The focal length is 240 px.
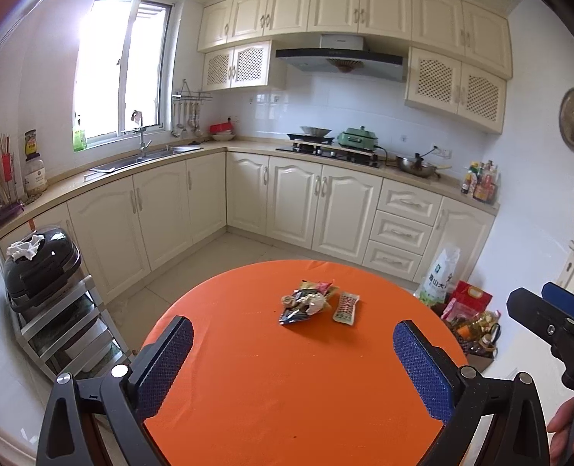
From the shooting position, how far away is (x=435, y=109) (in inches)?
54.35

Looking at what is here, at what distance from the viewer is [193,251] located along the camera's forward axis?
1.808 meters

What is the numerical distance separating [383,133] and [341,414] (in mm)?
2028

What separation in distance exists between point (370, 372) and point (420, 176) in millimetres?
1555

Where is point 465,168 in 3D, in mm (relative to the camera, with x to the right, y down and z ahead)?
(1441, -557, 1590)

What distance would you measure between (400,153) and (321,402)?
199.8cm

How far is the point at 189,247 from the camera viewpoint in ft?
5.804

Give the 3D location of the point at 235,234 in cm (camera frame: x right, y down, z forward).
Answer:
(-43.4, 0.7, 208.3)

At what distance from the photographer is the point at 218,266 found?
5.427 ft

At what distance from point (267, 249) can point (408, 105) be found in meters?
1.605

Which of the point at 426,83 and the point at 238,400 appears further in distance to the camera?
the point at 426,83

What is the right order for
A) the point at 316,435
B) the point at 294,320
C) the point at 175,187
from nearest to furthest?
1. the point at 316,435
2. the point at 294,320
3. the point at 175,187

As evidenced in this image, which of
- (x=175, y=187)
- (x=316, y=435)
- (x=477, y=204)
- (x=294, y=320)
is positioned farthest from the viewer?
(x=175, y=187)

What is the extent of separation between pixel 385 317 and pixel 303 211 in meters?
1.477

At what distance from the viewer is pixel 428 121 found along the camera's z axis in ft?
5.283

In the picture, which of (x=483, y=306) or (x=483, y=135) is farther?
(x=483, y=135)

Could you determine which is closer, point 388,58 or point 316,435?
point 316,435

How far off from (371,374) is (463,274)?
1.467 meters

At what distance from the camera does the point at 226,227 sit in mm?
2148

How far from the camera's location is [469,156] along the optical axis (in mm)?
1540

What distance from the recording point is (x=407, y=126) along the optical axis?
1.707m

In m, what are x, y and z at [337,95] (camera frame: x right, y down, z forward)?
(0.414, -1.174, 1.851)

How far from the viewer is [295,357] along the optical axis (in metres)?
0.307
